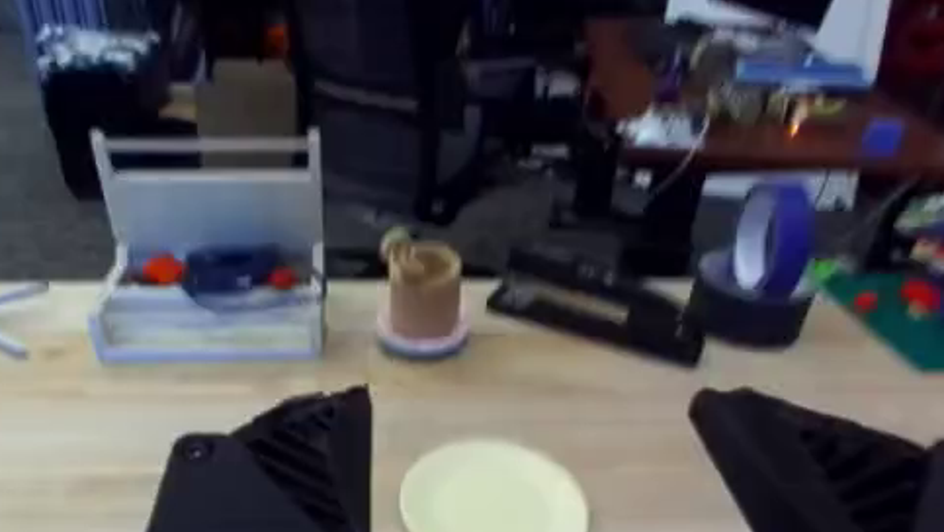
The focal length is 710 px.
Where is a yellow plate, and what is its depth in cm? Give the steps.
Position in the image: (491, 501)
Edges: (401, 511), (587, 511)
Apparent size = 587 - 401 = 186 px
Real size ≈ 11.7 cm
Distance from the camera = focal length · real size / apparent size = 710 · 11.7 / 186 = 44.7 cm
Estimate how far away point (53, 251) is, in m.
2.749
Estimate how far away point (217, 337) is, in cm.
59.8
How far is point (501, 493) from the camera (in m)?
0.460
